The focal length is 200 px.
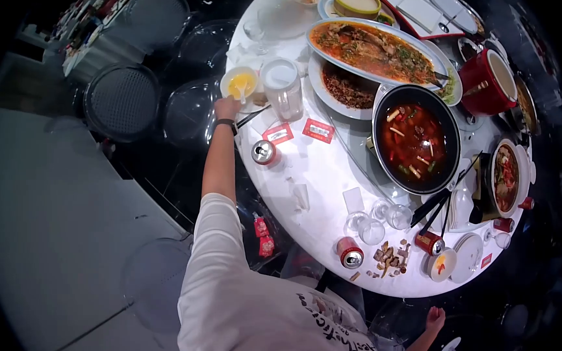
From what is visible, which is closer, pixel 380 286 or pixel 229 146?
pixel 229 146

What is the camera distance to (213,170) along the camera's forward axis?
0.389 m

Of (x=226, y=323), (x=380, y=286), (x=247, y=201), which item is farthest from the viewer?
(x=247, y=201)

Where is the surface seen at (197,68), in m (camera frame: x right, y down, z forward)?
(-0.585, -0.758, 1.170)

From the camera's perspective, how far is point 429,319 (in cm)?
41.9

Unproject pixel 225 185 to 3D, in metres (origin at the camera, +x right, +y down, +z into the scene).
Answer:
(-0.111, 0.019, 0.389)

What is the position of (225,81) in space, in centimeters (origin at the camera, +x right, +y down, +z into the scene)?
(-17.8, -30.6, 57.5)

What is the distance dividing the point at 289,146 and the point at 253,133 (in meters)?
0.121

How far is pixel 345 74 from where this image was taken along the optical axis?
51.0 cm

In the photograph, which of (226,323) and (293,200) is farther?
(293,200)

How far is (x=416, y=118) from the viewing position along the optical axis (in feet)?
1.368

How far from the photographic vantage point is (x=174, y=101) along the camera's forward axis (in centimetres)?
102.8

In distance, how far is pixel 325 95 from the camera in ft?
1.650

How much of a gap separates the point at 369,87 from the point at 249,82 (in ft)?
1.217

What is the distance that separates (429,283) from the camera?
1.732 feet

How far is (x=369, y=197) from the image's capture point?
56.5 centimetres

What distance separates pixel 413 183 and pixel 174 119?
1.285 metres

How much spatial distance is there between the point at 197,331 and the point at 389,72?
658 millimetres

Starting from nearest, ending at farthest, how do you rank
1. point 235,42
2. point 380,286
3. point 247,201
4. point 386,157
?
point 386,157
point 380,286
point 235,42
point 247,201

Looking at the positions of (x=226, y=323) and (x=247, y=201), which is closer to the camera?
(x=226, y=323)

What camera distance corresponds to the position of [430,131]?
0.408 metres

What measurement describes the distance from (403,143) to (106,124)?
1.146 m

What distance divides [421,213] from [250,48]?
78.0 centimetres
